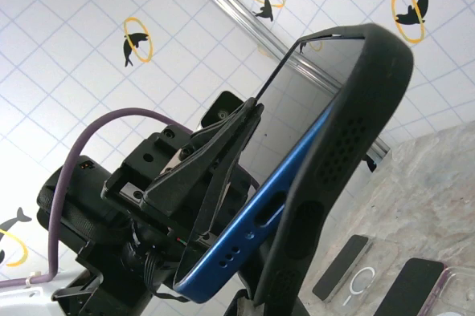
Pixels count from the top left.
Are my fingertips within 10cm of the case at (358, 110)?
Yes.
